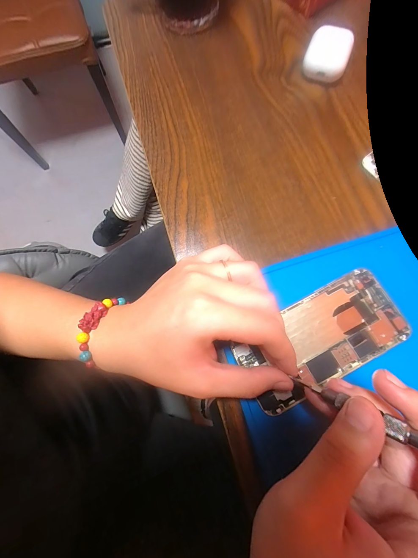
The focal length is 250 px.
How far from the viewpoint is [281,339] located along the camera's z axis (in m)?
0.159

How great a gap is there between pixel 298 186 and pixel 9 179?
4.779 feet

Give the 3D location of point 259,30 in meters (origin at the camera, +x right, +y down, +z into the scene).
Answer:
(0.060, -0.293, 0.293)

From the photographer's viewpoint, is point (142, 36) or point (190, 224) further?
point (142, 36)

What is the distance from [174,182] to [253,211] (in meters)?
0.083

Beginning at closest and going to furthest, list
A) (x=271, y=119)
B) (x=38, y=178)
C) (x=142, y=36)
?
(x=271, y=119), (x=142, y=36), (x=38, y=178)

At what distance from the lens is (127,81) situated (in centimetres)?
27.7

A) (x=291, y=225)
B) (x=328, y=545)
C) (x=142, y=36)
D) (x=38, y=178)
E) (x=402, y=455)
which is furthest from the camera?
(x=38, y=178)

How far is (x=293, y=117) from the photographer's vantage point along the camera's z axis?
0.859 ft

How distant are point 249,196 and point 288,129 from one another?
89 millimetres

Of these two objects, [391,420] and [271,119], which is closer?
[391,420]

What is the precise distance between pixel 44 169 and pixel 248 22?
4.109 ft

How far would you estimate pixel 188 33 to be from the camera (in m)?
0.294

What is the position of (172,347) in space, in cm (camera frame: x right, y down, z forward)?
(-2.3, 4.3, 15.8)

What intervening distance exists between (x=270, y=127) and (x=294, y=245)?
130 mm

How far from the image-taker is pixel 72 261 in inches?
20.10

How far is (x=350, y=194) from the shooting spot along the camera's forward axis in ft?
0.788

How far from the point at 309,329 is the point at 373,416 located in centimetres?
8.9

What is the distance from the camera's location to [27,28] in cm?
87.3

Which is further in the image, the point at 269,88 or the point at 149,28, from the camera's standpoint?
the point at 149,28

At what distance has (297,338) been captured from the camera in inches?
8.04

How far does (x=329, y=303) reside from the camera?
0.693 ft

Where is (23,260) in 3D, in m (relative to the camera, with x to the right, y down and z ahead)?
(-0.342, -0.034, 0.459)
